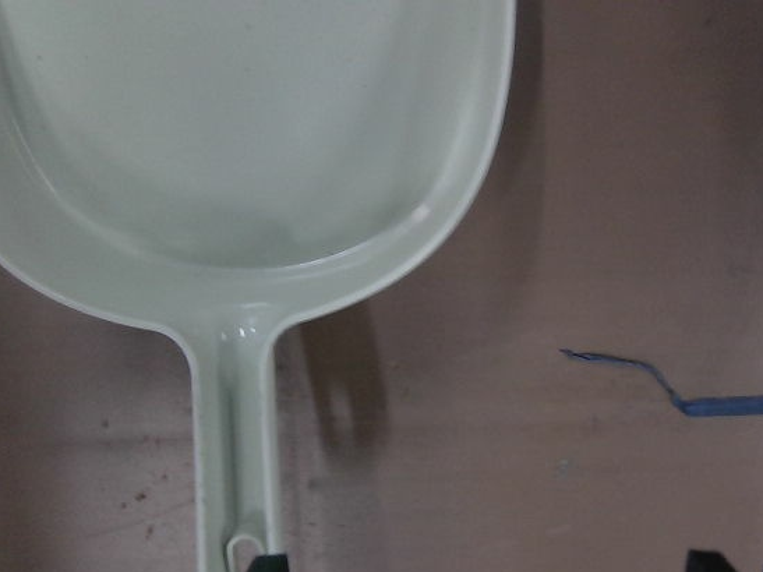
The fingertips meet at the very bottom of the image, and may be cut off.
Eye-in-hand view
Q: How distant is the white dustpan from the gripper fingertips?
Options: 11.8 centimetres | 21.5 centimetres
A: 21.5 centimetres
